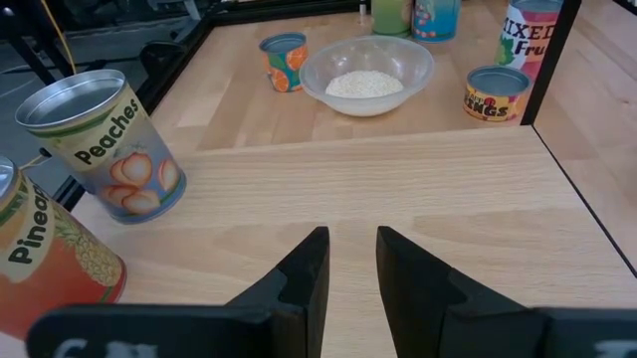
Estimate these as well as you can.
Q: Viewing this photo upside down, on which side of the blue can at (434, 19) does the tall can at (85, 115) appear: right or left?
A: Right
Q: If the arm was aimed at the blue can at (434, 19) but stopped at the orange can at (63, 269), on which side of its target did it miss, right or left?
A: Left
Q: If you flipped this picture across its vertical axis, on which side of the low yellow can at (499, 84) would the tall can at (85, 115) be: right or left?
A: Right
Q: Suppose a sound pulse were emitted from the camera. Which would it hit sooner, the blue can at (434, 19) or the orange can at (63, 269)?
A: The orange can
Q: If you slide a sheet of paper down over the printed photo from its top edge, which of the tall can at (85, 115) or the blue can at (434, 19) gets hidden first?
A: The blue can
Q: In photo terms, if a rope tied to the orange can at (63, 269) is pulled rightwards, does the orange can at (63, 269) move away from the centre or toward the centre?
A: Toward the centre
